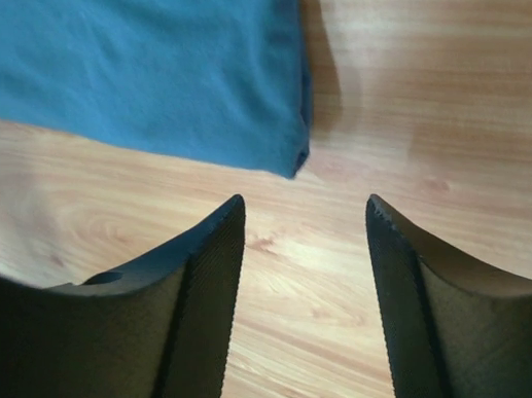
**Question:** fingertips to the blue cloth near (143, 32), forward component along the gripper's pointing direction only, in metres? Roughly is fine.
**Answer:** 0.07 m.

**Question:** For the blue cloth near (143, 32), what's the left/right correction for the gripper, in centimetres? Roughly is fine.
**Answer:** 7 cm left.

